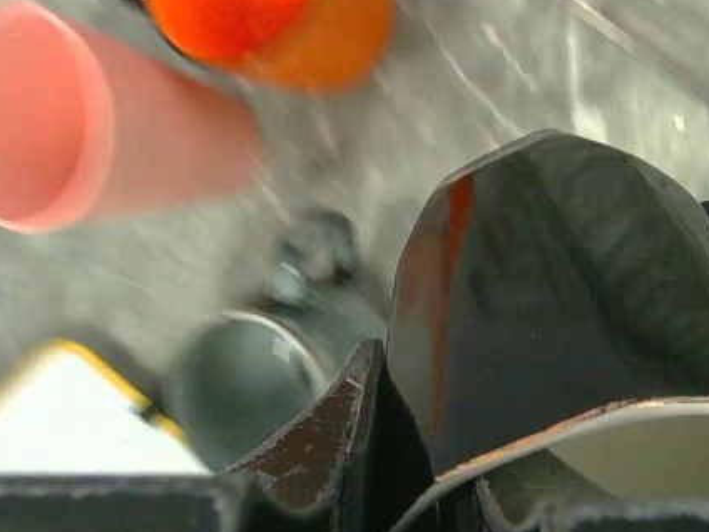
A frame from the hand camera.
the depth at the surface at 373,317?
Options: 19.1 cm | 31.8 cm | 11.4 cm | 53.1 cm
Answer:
31.8 cm
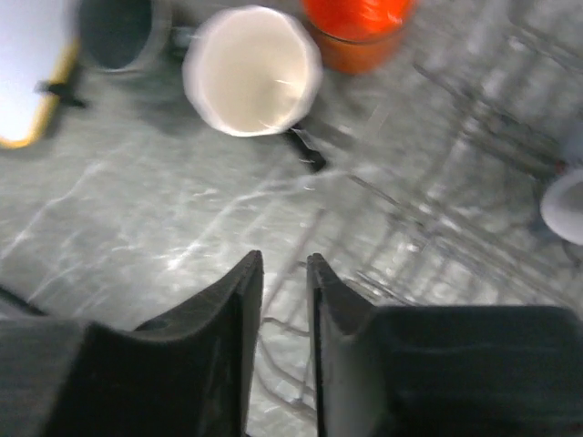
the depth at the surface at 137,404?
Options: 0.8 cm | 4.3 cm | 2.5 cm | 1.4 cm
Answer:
4.3 cm
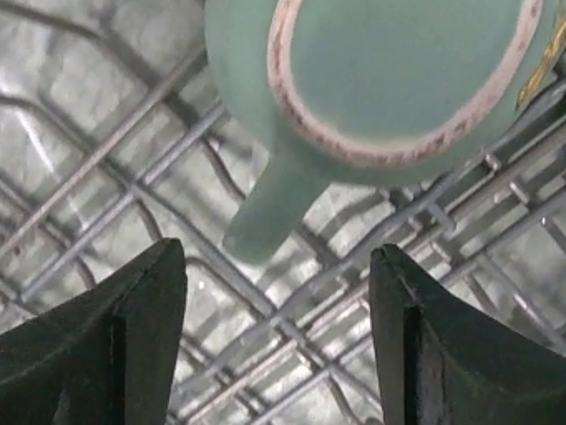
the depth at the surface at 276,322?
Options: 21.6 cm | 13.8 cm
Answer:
21.6 cm
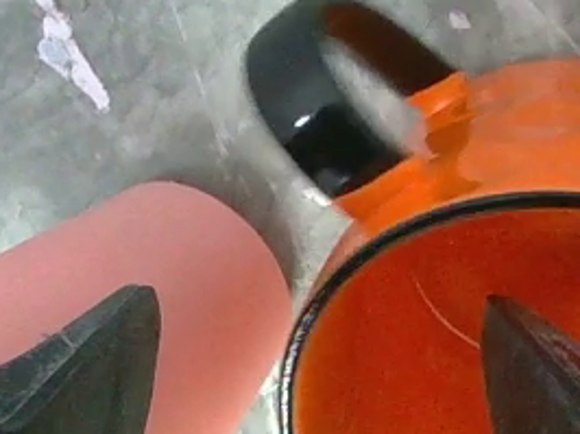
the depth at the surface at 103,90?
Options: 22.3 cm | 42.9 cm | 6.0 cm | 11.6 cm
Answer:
22.3 cm
